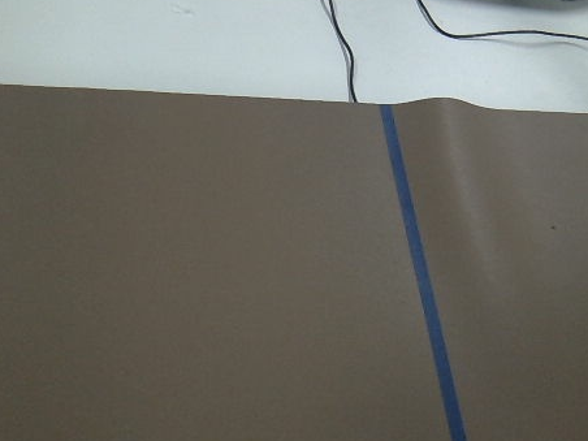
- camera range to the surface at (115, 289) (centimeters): 38
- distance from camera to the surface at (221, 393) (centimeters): 36
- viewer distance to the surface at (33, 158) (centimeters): 41
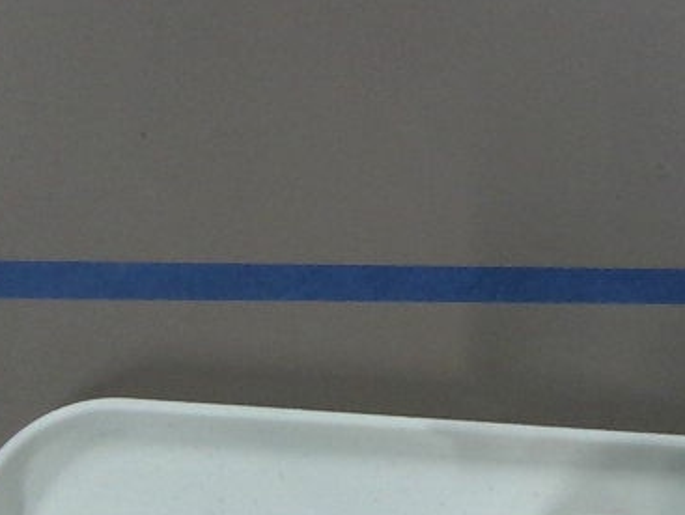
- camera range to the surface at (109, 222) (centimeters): 23
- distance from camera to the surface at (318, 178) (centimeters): 23
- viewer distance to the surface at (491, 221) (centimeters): 23
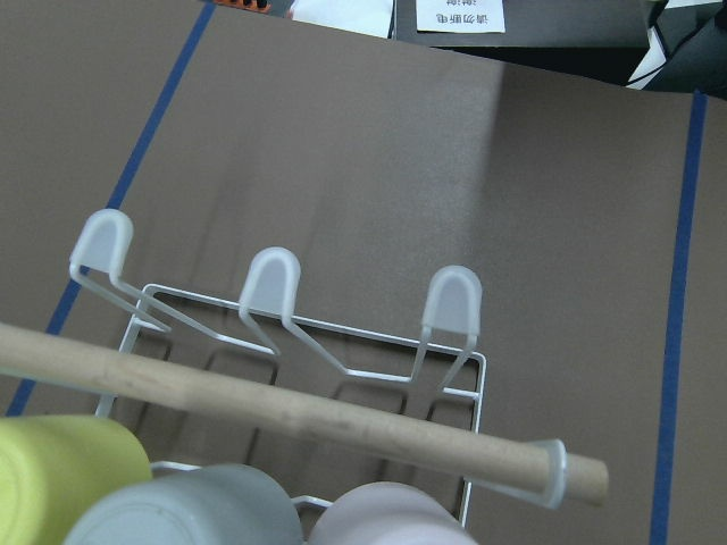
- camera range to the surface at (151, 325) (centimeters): 34
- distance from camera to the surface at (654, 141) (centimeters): 39
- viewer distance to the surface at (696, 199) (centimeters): 38
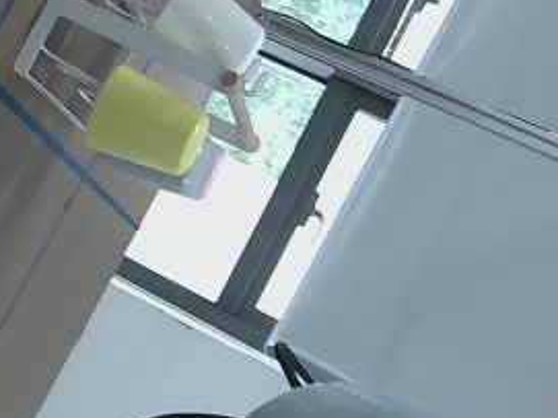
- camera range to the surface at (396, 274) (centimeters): 273
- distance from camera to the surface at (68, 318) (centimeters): 130
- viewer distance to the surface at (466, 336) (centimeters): 270
